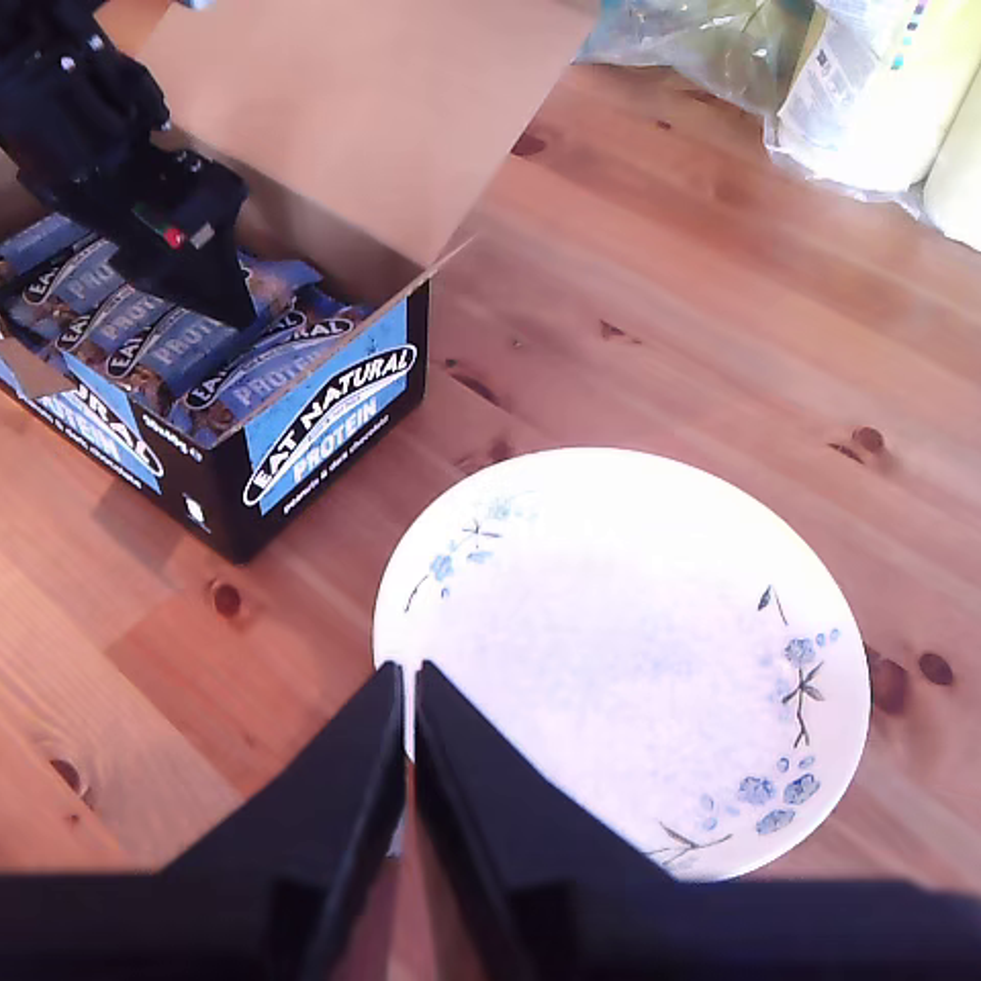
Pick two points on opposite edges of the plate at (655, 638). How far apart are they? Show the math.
Physical span ≈ 19.2 cm
Edge pixels: (401, 541), (860, 751)
Span in the image = √((860 − 401)² + (751 − 541)²) = 505 px
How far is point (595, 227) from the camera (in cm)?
58.9
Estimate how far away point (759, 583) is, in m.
0.406
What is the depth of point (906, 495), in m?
0.457
